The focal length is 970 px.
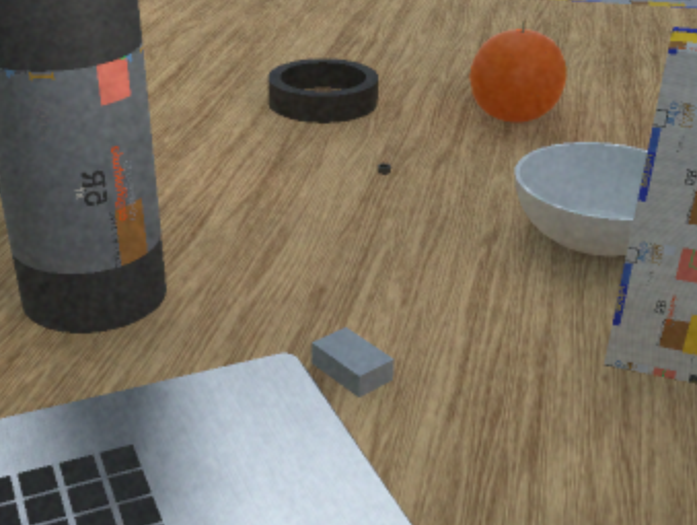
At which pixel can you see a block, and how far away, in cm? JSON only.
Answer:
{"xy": [352, 361], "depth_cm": 51.6}

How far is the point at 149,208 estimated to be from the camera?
553 mm

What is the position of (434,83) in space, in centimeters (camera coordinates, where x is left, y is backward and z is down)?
(-8.0, -93.2, -16.7)

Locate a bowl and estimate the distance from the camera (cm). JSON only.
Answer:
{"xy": [582, 188], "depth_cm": 70.4}

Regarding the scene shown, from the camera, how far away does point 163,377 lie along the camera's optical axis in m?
0.523

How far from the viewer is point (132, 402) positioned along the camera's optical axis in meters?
0.484

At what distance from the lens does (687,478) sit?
463mm

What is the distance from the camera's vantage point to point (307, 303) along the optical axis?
0.591 meters

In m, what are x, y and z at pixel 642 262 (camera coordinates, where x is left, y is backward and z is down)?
(-0.150, -0.505, 0.001)

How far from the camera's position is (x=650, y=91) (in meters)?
0.920

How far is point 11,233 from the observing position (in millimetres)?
545

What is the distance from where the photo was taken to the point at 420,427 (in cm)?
49.1
